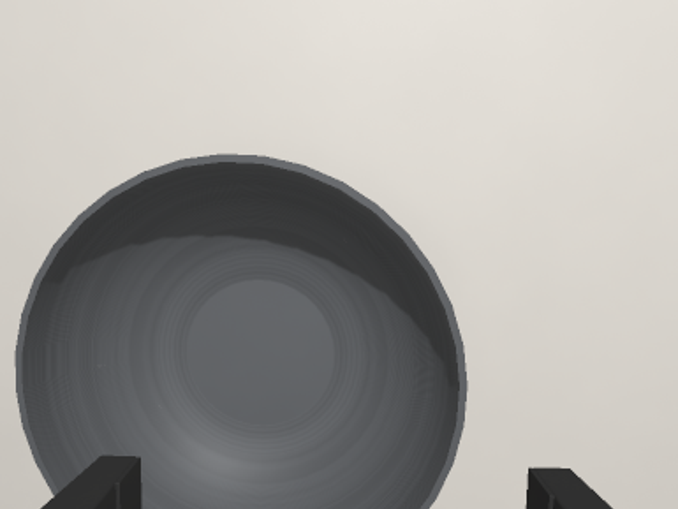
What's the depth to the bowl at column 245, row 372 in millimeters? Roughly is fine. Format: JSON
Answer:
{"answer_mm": 288}
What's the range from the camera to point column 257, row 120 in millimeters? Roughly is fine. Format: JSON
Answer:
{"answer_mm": 283}
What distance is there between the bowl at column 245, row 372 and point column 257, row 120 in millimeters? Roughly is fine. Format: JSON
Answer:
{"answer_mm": 124}
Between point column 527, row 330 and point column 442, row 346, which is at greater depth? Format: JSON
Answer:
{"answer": "point column 527, row 330"}
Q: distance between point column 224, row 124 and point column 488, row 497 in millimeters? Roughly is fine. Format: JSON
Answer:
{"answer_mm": 226}
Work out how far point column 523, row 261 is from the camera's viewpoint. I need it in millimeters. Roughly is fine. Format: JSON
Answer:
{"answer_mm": 282}
